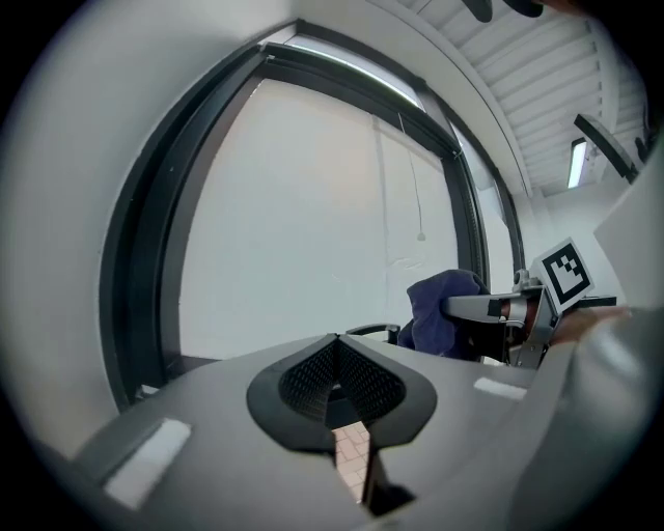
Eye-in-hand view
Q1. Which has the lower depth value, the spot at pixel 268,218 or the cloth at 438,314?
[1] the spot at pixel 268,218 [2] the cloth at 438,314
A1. 2

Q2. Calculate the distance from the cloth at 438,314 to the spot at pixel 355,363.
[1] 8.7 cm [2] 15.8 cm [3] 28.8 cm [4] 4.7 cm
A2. 2

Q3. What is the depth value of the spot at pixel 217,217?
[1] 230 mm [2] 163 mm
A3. 1

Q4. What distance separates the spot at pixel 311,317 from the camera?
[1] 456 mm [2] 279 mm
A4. 2

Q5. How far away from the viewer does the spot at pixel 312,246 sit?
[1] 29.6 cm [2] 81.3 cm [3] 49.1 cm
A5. 1

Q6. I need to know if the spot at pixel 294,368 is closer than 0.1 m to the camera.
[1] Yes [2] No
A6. 1

